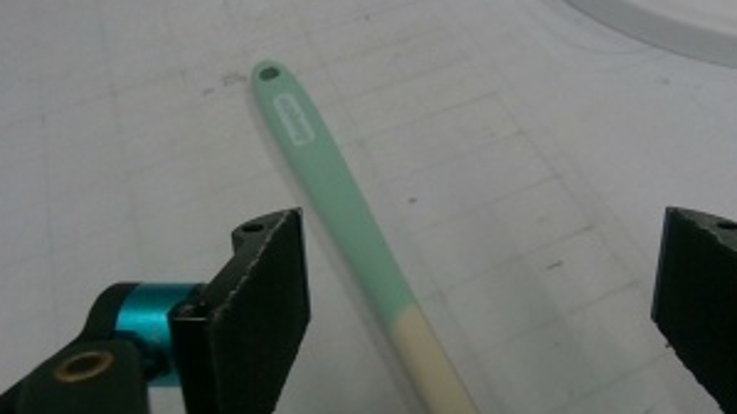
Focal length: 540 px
What's the depth of the mint-green handle located at x=297, y=126 in this frame in cm? A rough figure will do. Format: JSON
Answer: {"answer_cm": 17}
